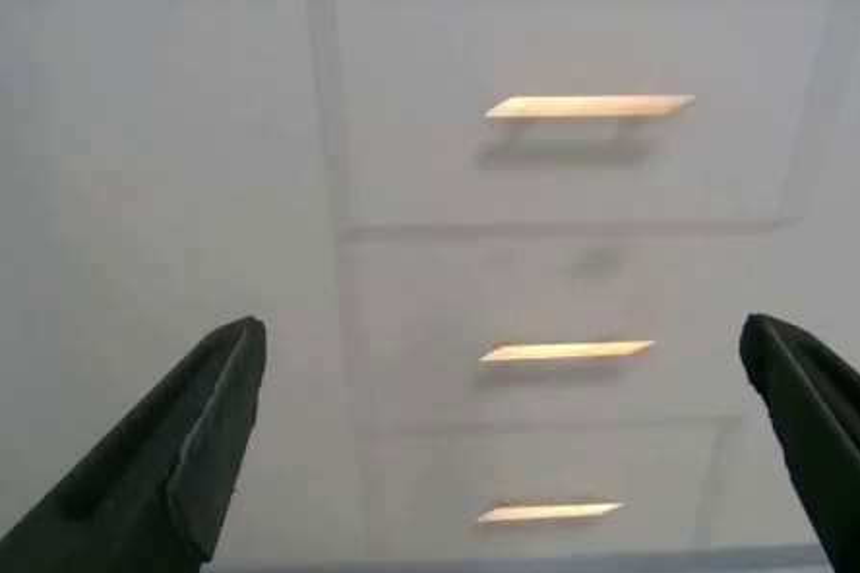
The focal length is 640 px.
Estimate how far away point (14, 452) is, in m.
0.692
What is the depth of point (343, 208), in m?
0.560
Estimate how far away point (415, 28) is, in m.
0.484
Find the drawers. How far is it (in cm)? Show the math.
Position in the image: (589, 107)
Edges: (339, 117), (800, 117)
Size in the image = 800 - 339 = 461 px
Physical size ≈ 39.3 cm
Distance from the camera = focal length * physical size / size in the image = 640 * 39.3 / 461 = 54.6 cm
